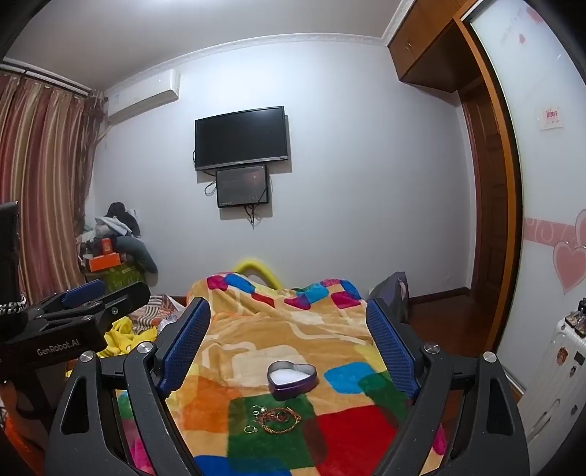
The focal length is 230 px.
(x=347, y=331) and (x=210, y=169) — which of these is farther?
(x=210, y=169)

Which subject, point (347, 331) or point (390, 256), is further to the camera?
point (390, 256)

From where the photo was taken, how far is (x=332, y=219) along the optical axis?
5.558ft

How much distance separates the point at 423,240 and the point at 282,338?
165.9 centimetres

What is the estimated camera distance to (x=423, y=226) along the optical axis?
1.667 metres

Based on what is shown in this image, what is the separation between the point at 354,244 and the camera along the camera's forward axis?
1717 millimetres

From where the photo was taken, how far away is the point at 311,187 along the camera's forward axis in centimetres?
166.2

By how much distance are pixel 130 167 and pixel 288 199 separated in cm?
153.2

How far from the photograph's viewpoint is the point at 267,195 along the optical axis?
1.620 m

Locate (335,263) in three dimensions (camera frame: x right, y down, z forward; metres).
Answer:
(0.396, 0.169, 1.747)

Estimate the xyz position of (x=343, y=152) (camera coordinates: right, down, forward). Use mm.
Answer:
(450, -693, 1607)

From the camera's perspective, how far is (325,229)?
1.708m

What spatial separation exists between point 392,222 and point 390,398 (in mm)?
1586

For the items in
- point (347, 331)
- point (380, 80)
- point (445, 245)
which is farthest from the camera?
point (445, 245)

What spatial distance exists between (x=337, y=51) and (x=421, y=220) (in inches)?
66.31

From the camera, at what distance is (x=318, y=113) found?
1.565 meters

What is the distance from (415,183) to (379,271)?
31.52 inches

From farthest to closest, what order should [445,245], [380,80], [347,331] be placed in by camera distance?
[445,245] → [380,80] → [347,331]

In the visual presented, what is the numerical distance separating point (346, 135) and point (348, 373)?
165.2cm

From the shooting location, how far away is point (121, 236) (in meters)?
1.535

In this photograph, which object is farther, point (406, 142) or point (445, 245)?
point (445, 245)

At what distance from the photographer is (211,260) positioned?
178.9cm

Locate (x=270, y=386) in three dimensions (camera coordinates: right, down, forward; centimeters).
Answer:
(-2.9, 28.1, 37.6)
